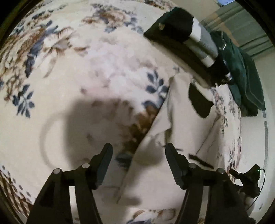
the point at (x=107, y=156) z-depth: 3.8 in
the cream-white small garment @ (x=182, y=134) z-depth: 8.9 in
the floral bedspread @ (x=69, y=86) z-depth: 5.6 in
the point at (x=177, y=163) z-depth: 3.1 in
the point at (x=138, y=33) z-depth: 9.0 in
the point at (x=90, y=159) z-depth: 5.5 in
